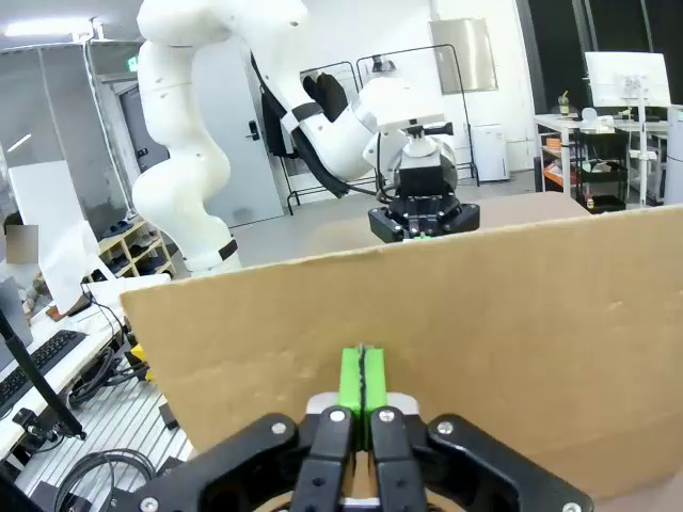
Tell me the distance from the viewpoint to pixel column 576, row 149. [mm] 2327 millimeters
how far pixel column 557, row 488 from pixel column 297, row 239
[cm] 331.7 centimeters
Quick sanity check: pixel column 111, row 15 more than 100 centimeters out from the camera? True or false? True
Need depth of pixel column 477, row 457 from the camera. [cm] 8.4 centimeters
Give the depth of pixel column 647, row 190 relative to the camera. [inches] 98.3 inches
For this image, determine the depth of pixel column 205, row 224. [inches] 27.1 inches
